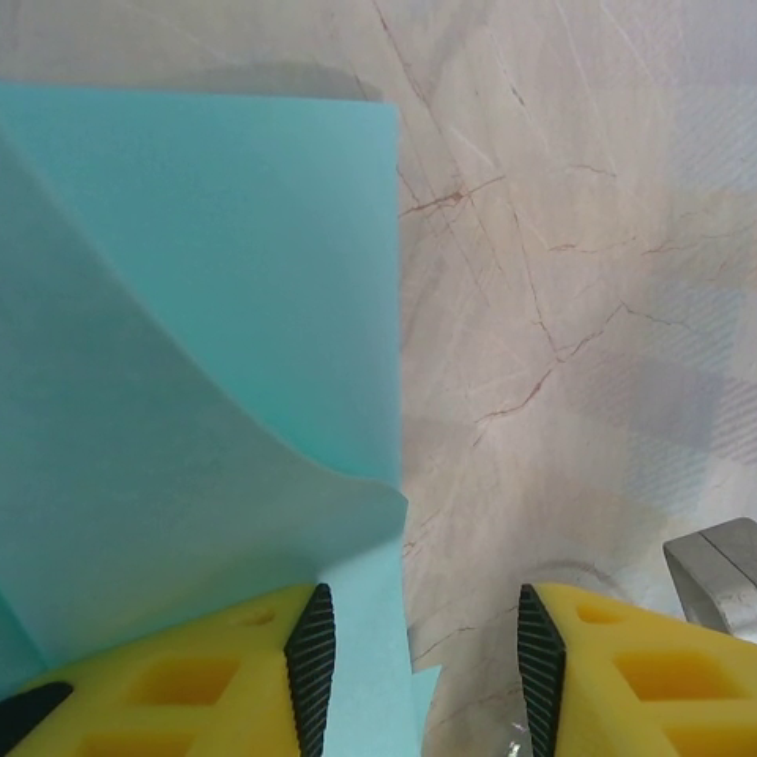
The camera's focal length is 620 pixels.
### In your own frame, how far and which ways do you need to move to touch the thin turquoise paper sheet at pixel <160, 272>? Use a full sentence.
The gripper-frame move from the fingertips to the thin turquoise paper sheet at pixel <160, 272> is 2.8 cm left, 5.4 cm up and 0.4 cm back.

